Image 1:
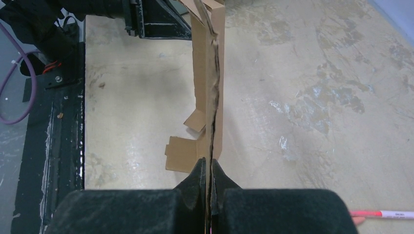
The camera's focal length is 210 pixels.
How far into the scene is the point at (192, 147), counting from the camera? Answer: 37.8 cm
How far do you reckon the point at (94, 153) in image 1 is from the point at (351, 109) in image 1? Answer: 48.5 cm
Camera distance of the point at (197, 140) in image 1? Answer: 38.5 cm
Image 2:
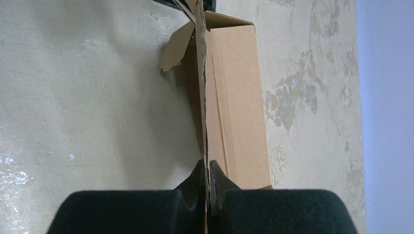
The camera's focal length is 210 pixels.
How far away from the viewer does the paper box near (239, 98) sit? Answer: 20.9 cm
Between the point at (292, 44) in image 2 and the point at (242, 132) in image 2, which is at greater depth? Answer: The point at (292, 44) in image 2
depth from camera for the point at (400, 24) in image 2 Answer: 46.4 cm
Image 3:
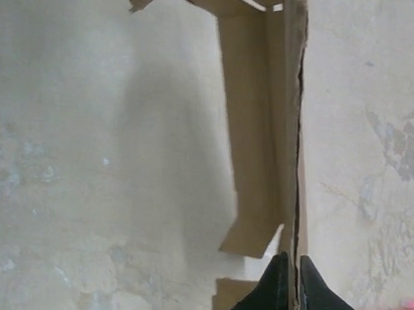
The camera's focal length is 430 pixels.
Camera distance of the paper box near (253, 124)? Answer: 41.9 cm
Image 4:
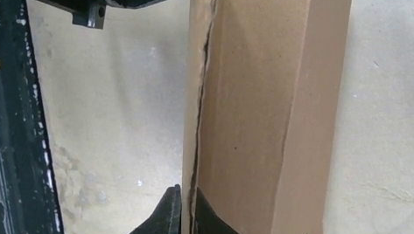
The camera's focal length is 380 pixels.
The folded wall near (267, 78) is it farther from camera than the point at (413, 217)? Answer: No
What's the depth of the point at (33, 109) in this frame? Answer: 38.9 cm
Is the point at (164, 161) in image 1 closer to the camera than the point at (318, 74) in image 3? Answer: Yes
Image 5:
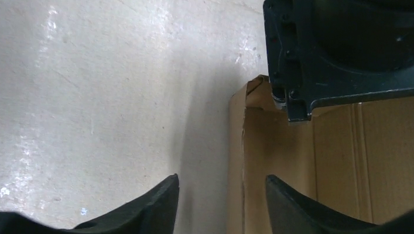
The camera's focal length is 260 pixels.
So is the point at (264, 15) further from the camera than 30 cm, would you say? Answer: No
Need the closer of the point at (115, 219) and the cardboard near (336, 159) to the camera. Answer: The point at (115, 219)
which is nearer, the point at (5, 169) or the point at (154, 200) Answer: The point at (154, 200)
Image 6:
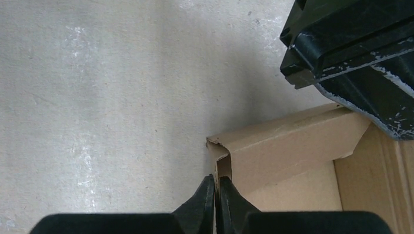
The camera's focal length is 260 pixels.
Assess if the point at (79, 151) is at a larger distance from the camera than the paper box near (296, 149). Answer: Yes
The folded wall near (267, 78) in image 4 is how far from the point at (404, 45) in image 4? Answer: 16.2 cm
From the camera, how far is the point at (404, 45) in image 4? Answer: 29.3 cm
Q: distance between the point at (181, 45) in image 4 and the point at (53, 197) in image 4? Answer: 20.7 cm
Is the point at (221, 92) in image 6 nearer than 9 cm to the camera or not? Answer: No
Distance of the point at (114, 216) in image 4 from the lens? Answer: 37.0 cm
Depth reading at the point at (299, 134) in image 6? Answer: 13.8 cm
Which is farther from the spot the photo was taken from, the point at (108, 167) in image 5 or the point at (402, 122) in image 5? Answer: The point at (108, 167) in image 5
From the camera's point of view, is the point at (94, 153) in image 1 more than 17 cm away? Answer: Yes
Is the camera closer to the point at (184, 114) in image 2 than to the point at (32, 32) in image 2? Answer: No
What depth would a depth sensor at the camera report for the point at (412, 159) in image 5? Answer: 15.2 cm
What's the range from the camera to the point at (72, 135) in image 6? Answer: 17.4 cm
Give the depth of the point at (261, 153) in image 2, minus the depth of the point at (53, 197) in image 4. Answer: -15.7 cm
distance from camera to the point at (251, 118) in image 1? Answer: 39.9 cm
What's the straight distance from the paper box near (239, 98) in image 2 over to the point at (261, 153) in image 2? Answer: 6.7 cm
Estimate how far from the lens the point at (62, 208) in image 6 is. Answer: 17.3 cm
